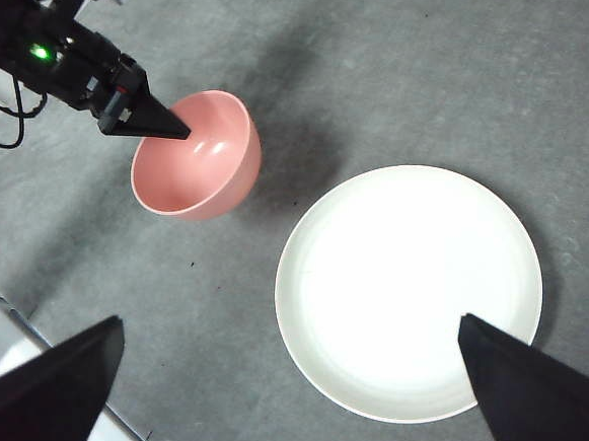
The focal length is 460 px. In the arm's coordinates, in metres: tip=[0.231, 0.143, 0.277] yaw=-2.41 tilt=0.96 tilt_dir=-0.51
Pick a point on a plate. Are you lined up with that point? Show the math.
Plate: at (411, 288)
Spot straight below the gripper: (435, 422)
Error right in the picture ≈ -0.005 m
Error up in the picture ≈ 0.099 m
Picture right, in the arm's axes = (cos(yaw), sin(yaw)) = (cos(-2.41), sin(-2.41)) = (-0.744, -0.668)
Picture up, in the arm's axes = (-sin(yaw), cos(yaw)) = (0.668, -0.744)
Move = error right × picture right + error up × picture up = -0.005 × (-0.744, -0.668) + 0.099 × (0.668, -0.744) = (0.070, -0.070) m
Target = tip + move = (0.231, 0.143) + (0.070, -0.070) = (0.301, 0.073) m
Distance to move = √(0.070² + (-0.070)²) = 0.099 m
Lined up (within 0.02 m)? 0.099 ≥ 0.02, so no
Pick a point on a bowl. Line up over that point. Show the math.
Bowl: at (201, 159)
Spot straight below the gripper: (435, 422)
Error right in the picture ≈ -0.188 m
Error up in the picture ≈ 0.246 m
Picture right, in the arm's axes = (cos(yaw), sin(yaw)) = (cos(-2.41), sin(-2.41)) = (-0.744, -0.668)
Picture up, in the arm's axes = (-sin(yaw), cos(yaw)) = (0.668, -0.744)
Move = error right × picture right + error up × picture up = -0.188 × (-0.744, -0.668) + 0.246 × (0.668, -0.744) = (0.304, -0.057) m
Target = tip + move = (0.231, 0.143) + (0.304, -0.057) = (0.535, 0.086) m
Distance to move = √(0.304² + (-0.057)²) = 0.309 m
Already lined up (within 0.02 m)? 0.309 ≥ 0.02, so no
